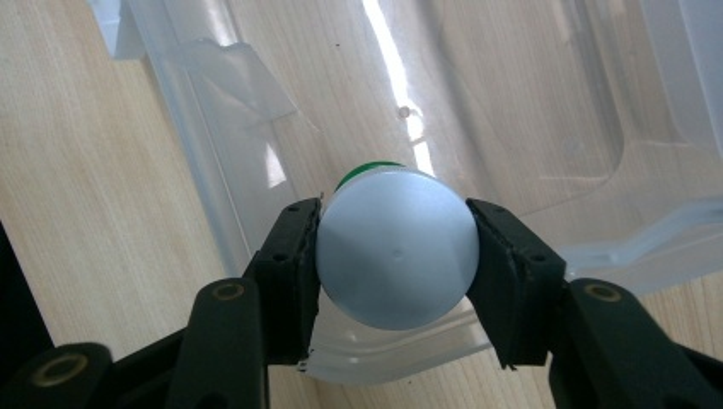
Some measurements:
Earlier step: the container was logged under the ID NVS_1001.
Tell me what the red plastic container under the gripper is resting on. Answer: The container is clear, not red; it's on a wood-grain surface.
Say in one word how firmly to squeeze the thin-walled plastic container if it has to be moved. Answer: Gently
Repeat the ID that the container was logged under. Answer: NVS_1001
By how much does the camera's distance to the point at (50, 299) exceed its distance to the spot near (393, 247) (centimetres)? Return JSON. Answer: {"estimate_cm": 11.1}
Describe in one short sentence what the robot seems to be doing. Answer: The gripper seems to be moving a round-topped object into or out of a clear plastic container.
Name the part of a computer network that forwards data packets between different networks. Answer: A router
